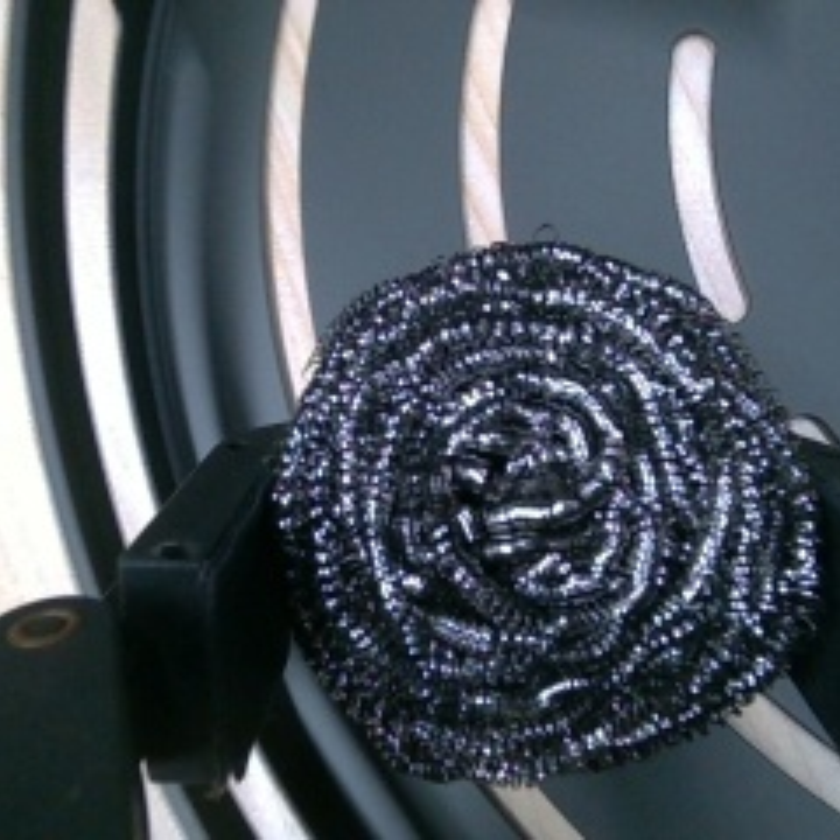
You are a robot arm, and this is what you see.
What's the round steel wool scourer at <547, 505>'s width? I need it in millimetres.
About 51 millimetres
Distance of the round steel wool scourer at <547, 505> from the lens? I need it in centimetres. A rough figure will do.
About 7 centimetres
